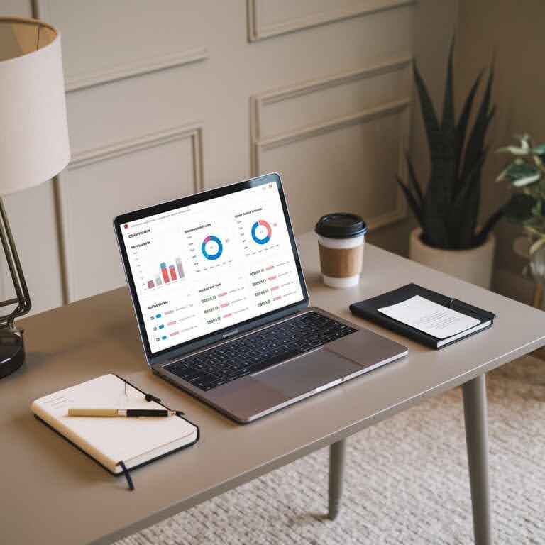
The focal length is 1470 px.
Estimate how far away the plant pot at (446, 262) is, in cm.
349.8
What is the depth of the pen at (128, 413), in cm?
208.6
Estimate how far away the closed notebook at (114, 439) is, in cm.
206.3
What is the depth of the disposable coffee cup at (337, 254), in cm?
242.7
